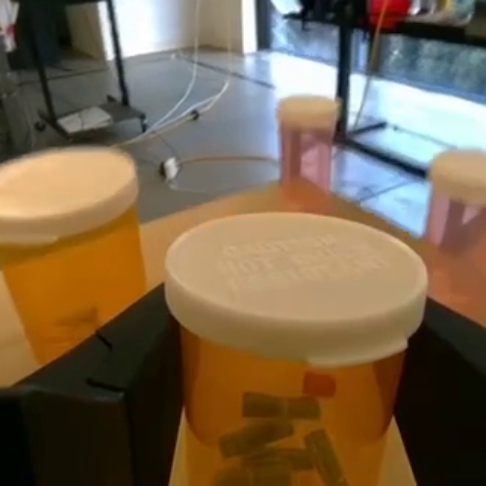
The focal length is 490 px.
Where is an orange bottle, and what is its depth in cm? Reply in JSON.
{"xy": [295, 338], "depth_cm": 7.5}
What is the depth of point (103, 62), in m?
3.26
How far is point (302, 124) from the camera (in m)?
0.21
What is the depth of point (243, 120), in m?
2.56
